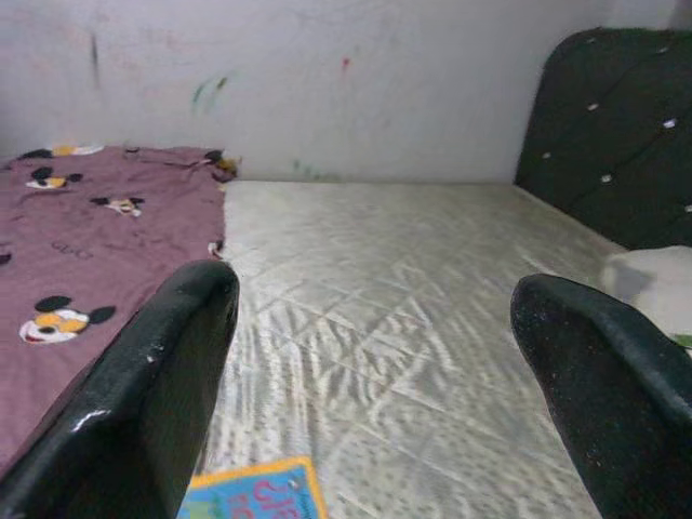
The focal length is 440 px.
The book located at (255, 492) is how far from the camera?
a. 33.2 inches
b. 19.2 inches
b
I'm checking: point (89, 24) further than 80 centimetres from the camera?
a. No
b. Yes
b
